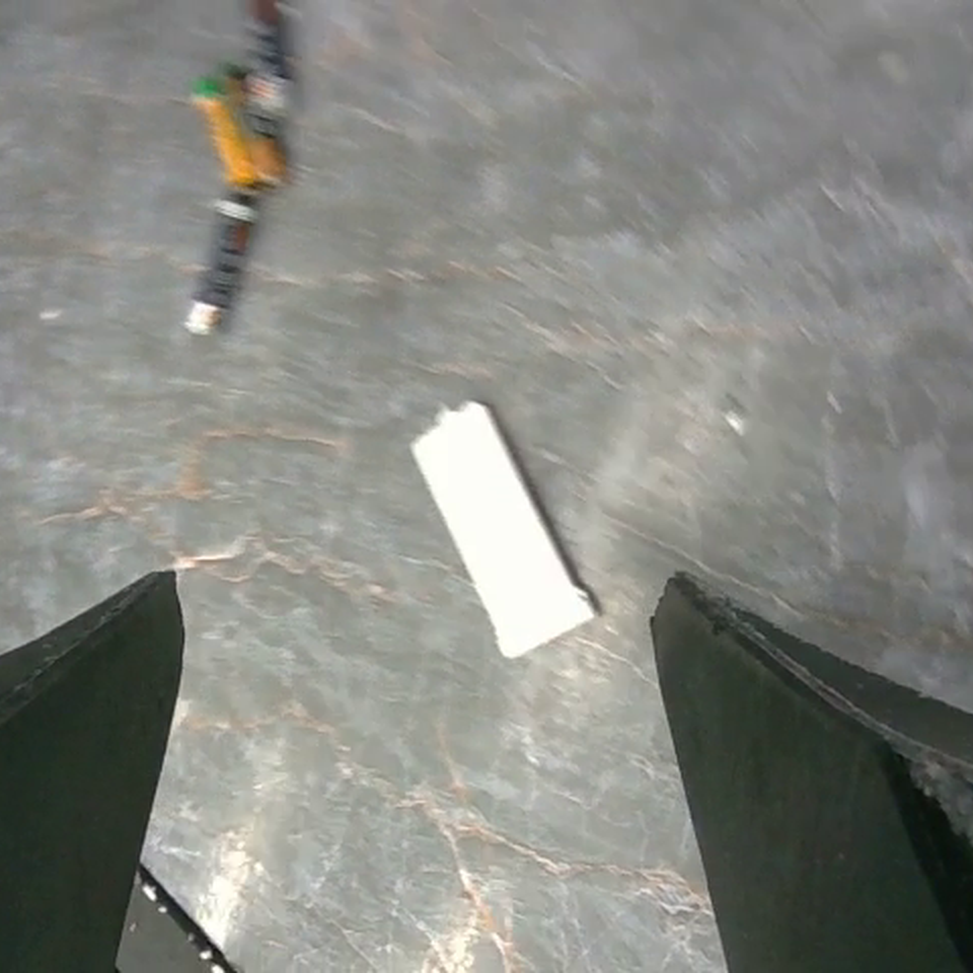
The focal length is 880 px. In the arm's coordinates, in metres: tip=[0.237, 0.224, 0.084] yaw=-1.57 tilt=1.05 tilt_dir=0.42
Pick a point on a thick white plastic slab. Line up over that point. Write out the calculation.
Thick white plastic slab: pixel (536, 603)
Going straight down, the gripper lands at: (596, 568)
Gap right in the picture: about -0.015 m
Gap up in the picture: about -0.009 m
Picture right, in the arm's axes = (cos(yaw), sin(yaw)) = (cos(-1.57), sin(-1.57)) = (0.001, -1.000)
Picture up, in the arm's axes = (-sin(yaw), cos(yaw)) = (1.000, 0.001)
Move = gap right * picture right + gap up * picture up = -0.015 * (0.001, -1.000) + (-0.009) * (1.000, 0.001) = (-0.009, 0.015) m
Target = tip + move = (0.237, 0.224) + (-0.009, 0.015) = (0.228, 0.239) m
Distance to move = sqrt((-0.009)^2 + 0.015^2) = 0.017 m
Lined up before moving (within 0.02 m)? 0.017 < 0.02, so yes
